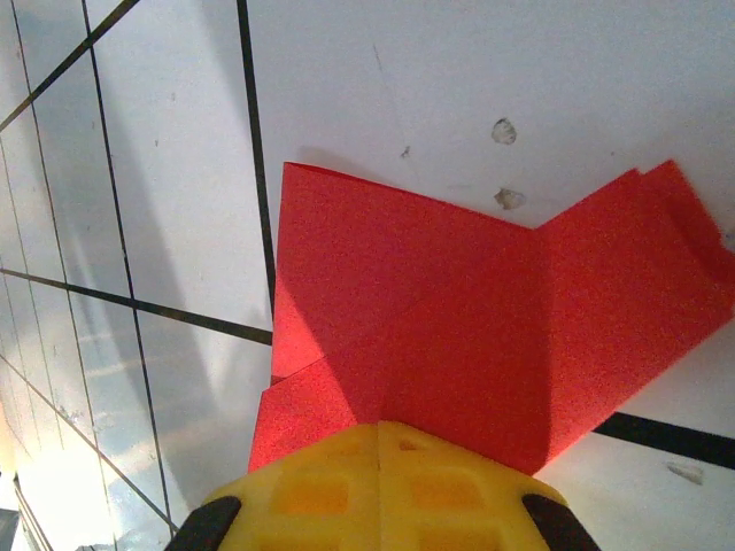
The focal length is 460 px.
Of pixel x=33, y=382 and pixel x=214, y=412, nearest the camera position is pixel x=214, y=412.
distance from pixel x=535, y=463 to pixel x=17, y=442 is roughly 65 centimetres
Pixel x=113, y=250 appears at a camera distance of 19 centimetres.
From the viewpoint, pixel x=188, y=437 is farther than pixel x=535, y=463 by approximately 10 centimetres.
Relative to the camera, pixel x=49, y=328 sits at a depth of 30 centimetres.
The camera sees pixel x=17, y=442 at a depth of 53 centimetres.
